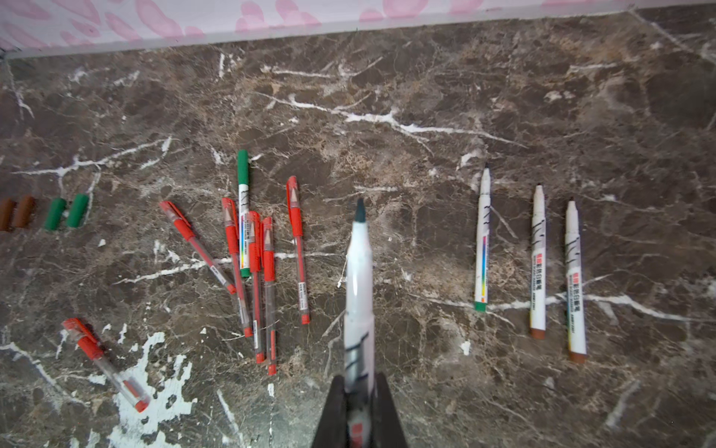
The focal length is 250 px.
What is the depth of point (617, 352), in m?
0.205
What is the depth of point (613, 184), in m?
0.234
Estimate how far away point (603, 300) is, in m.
0.215
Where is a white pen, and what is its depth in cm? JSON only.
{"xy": [359, 321], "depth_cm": 7.9}
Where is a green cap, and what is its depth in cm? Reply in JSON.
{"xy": [80, 201], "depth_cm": 33.4}
